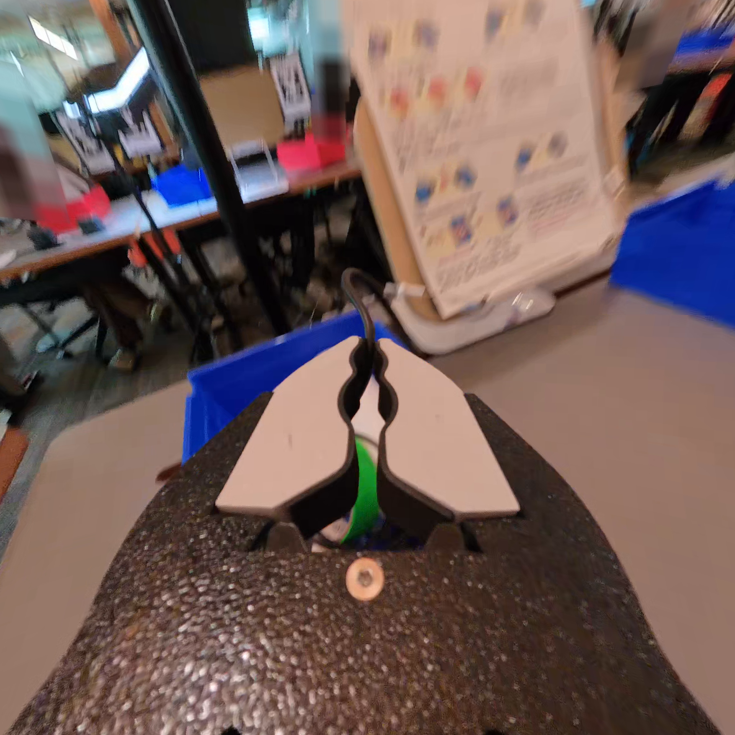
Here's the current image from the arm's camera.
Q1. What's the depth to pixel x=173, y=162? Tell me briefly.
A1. In camera coordinates, pixel x=173, y=162 has a depth of 2.410 metres.

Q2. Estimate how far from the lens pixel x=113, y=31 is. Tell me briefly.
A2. The camera sees pixel x=113, y=31 at a depth of 3.573 metres.

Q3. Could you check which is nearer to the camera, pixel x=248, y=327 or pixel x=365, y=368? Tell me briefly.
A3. Of pixel x=365, y=368 and pixel x=248, y=327, the one nearer the lens is pixel x=365, y=368.

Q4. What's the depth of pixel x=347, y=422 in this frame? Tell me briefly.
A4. The distance from the camera to pixel x=347, y=422 is 0.084 metres.

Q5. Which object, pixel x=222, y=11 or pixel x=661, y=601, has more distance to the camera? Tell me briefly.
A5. Ranking pixel x=222, y=11 and pixel x=661, y=601 by depth, the farther comes out as pixel x=222, y=11.

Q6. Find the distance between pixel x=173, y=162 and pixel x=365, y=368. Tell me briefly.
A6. The distance from pixel x=173, y=162 to pixel x=365, y=368 is 3.174 metres.

